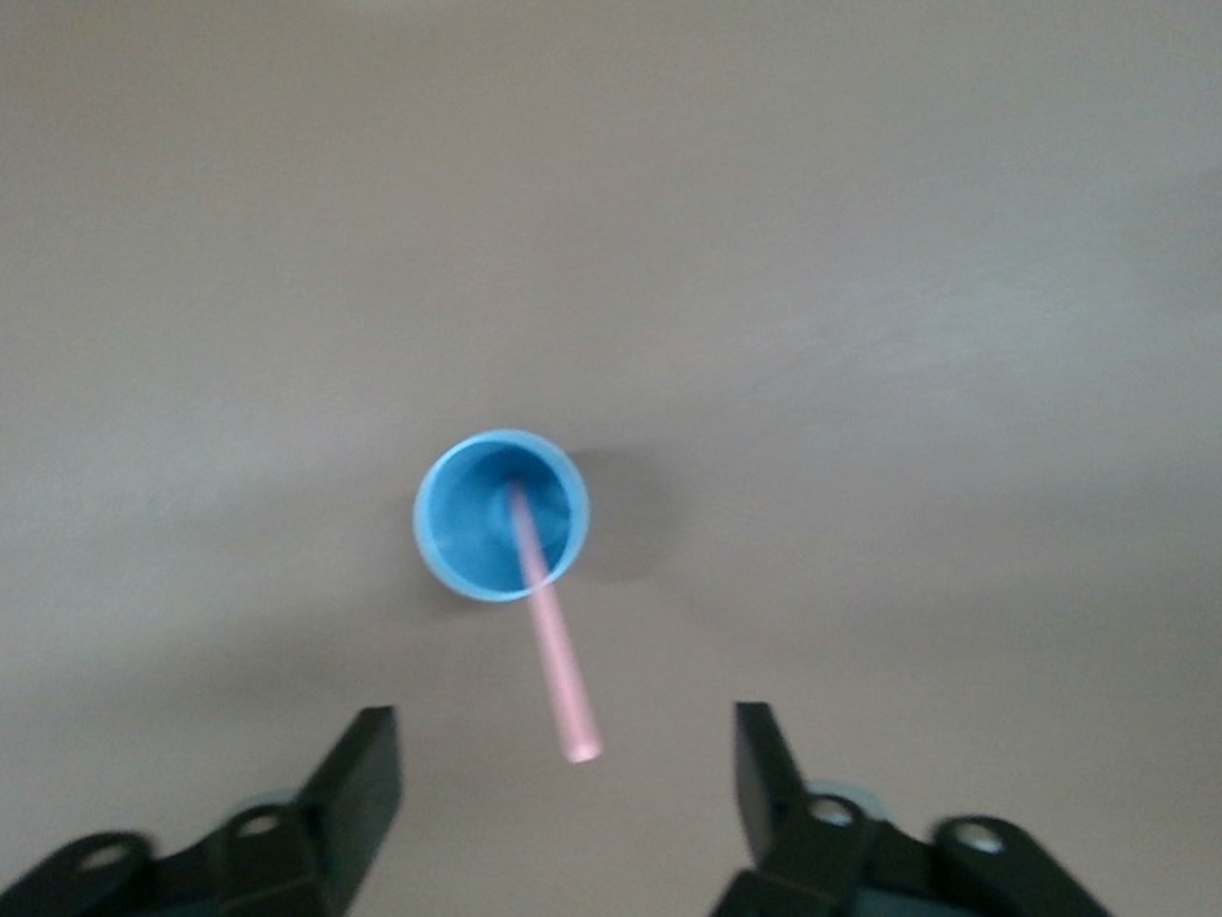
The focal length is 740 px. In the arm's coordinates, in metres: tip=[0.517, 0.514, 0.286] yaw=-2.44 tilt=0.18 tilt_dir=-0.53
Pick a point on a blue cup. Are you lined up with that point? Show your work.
Blue cup: pixel (464, 524)
Going straight down, the gripper lands at: (623, 586)
Error right in the image ~ -0.085 m
Error up in the image ~ 0.040 m
Image right, in the arm's axes = (cos(yaw), sin(yaw)) = (cos(-2.44), sin(-2.44)) = (-0.764, -0.645)
Image up, in the arm's axes = (-sin(yaw), cos(yaw)) = (0.645, -0.764)
Move = error right * image right + error up * image up = -0.085 * (-0.764, -0.645) + 0.040 * (0.645, -0.764) = (0.091, 0.024) m
Target = tip + move = (0.517, 0.514) + (0.091, 0.024) = (0.608, 0.538) m
Distance to move = sqrt(0.091**2 + 0.024**2) = 0.094 m
Lined up (within 0.02 m)? 0.094 >= 0.02, so no
